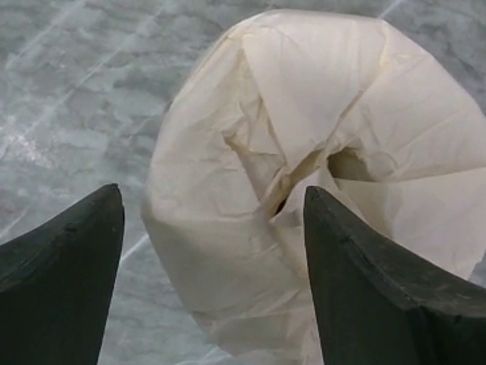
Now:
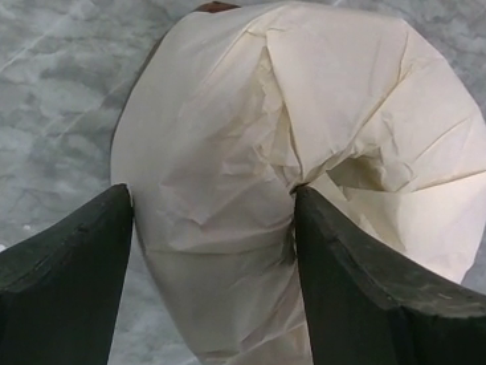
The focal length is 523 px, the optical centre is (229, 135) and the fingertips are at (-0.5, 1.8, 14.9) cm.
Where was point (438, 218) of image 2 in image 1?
[432, 208]
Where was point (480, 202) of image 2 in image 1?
[485, 195]
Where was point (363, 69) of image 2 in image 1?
[337, 69]
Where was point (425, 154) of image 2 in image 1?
[410, 145]
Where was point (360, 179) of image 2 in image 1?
[358, 173]
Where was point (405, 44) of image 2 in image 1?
[384, 42]
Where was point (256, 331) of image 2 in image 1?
[239, 299]
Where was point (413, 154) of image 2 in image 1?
[396, 145]
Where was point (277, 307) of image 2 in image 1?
[263, 287]
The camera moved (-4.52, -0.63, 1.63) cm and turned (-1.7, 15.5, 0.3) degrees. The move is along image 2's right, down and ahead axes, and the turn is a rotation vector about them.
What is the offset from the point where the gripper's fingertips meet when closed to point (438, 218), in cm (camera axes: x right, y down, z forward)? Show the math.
Same point in image 1: (432, 208)
Lens distortion: small
Without the rotation = (432, 208) rotated by (1.7, -15.5, -0.3) degrees = (281, 187)
Disparity in x = 281 - 438 = -157 px
Pixels from centre = 281 - 229 = 52 px
Depth = (focal length * move right - pixels from centre * move ahead) / disparity = (523 * (-4.52) - 52 * 1.63) / (-157) = (-2363.96 - 84.76) / (-157) = -2448.72 / (-157) = 15.6 cm
Right of the camera = (x - centre x) * depth / focal length = (438 - 229) * 15.6 / 523 = 6.2 cm
Down from the camera = (y - centre y) * depth / focal length = (218 - 135) * 15.6 / 523 = 2.5 cm
Offset = (right, down, depth) - fingertips = (6.2, 2.5, 15.6) - (-0.5, 1.8, 14.9) = (6.7, 0.7, 0.7) cm
Between the fingers? no
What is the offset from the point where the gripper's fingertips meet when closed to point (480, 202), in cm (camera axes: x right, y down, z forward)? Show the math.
Same point in image 1: (485, 195)
Lens distortion: small
Without the rotation = (485, 195) rotated by (1.7, -15.5, -0.3) degrees = (326, 174)
Disparity in x = 326 - 480 = -154 px
Pixels from centre = 326 - 229 = 97 px
Depth = (focal length * move right - pixels from centre * move ahead) / disparity = (523 * (-4.52) - 97 * 1.63) / (-154) = (-2363.96 - 158.11) / (-154) = -2522.07 / (-154) = 16.4 cm
Right of the camera = (x - centre x) * depth / focal length = (480 - 229) * 16.4 / 523 = 7.9 cm
Down from the camera = (y - centre y) * depth / focal length = (202 - 135) * 16.4 / 523 = 2.1 cm
Offset = (right, down, depth) - fingertips = (7.9, 2.1, 16.4) - (-0.5, 1.8, 14.9) = (8.4, 0.3, 1.5) cm
Between the fingers? no
